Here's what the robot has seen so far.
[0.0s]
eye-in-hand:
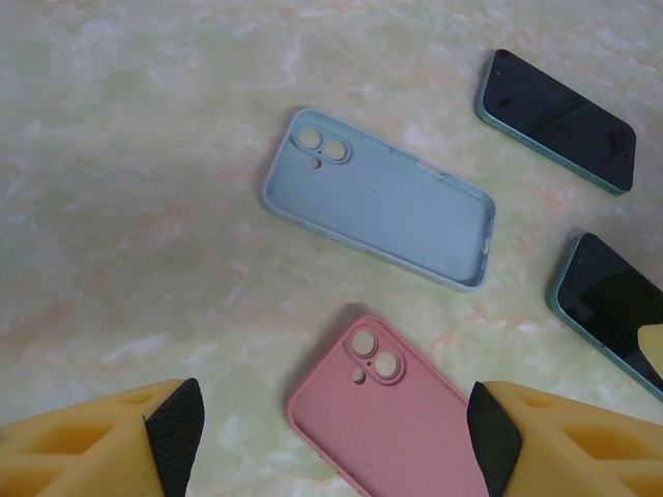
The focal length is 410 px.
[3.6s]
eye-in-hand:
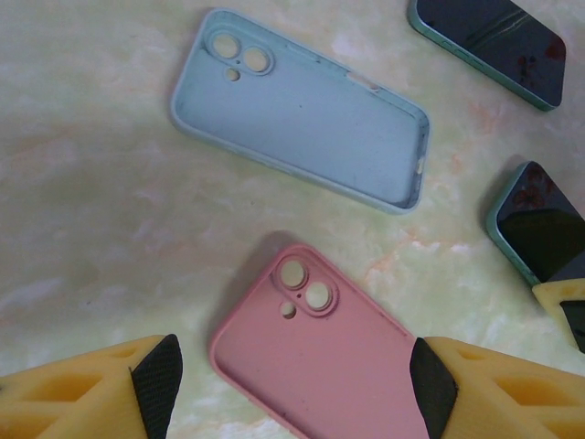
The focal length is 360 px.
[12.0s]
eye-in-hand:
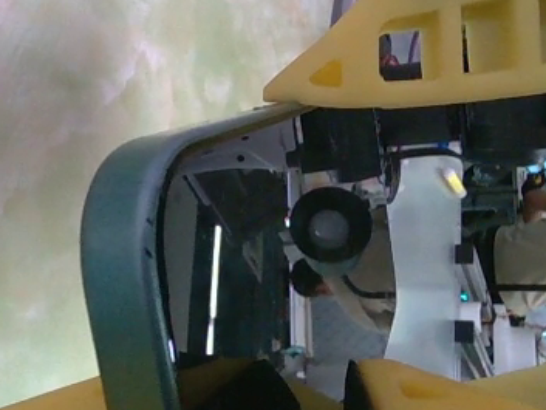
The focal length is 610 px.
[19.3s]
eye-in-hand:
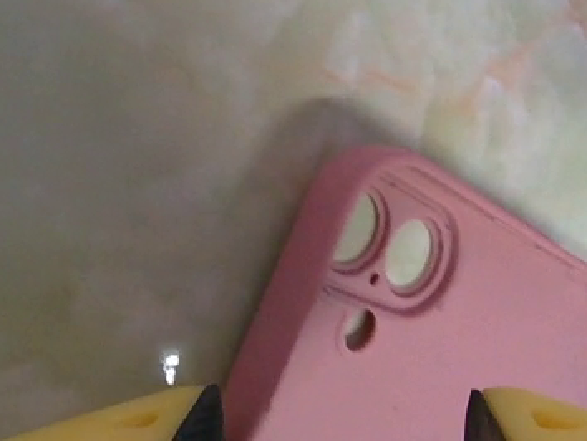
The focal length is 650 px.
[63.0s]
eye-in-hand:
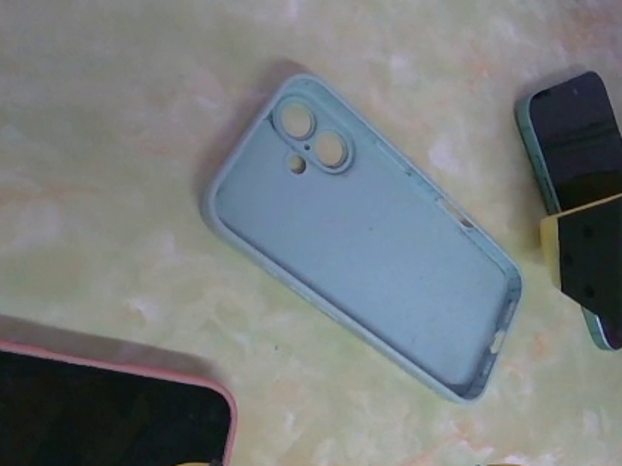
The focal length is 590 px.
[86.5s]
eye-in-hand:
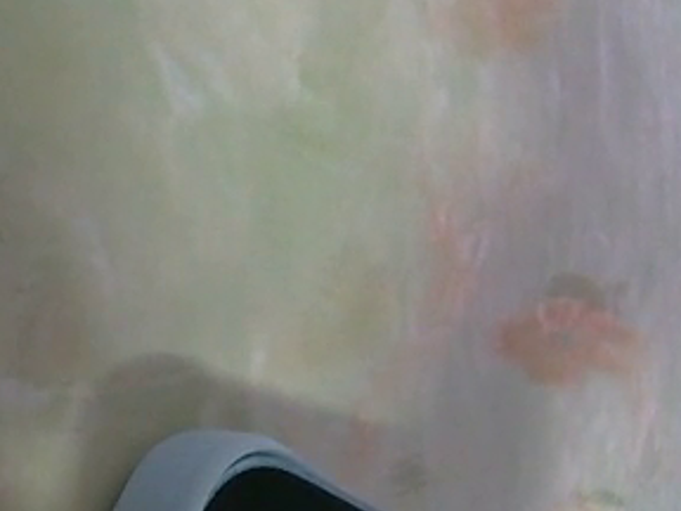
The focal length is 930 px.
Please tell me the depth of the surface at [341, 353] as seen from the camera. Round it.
approx. 16 centimetres

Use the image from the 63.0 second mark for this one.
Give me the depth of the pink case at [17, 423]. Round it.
approx. 17 centimetres

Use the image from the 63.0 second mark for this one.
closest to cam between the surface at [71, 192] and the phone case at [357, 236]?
the surface at [71, 192]

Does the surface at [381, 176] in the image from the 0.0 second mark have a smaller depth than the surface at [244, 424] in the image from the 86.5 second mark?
no

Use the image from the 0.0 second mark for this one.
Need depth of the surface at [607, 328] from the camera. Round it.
approx. 28 centimetres

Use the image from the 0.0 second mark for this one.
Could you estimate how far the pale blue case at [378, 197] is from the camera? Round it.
approx. 26 centimetres

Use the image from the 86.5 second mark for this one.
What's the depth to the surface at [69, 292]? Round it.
approx. 10 centimetres

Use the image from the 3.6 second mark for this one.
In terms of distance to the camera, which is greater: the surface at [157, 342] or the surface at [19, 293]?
the surface at [19, 293]

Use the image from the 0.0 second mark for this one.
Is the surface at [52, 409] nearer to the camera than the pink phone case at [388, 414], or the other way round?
the surface at [52, 409]

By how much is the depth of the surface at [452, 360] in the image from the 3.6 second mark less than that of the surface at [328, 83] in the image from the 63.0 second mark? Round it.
17 centimetres

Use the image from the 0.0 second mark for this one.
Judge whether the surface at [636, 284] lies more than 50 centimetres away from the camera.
no

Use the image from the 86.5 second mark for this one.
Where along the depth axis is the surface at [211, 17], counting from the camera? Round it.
approx. 12 centimetres

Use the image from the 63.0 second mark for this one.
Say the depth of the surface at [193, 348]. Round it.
approx. 20 centimetres

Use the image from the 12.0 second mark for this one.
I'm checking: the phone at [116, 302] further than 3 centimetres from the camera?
yes

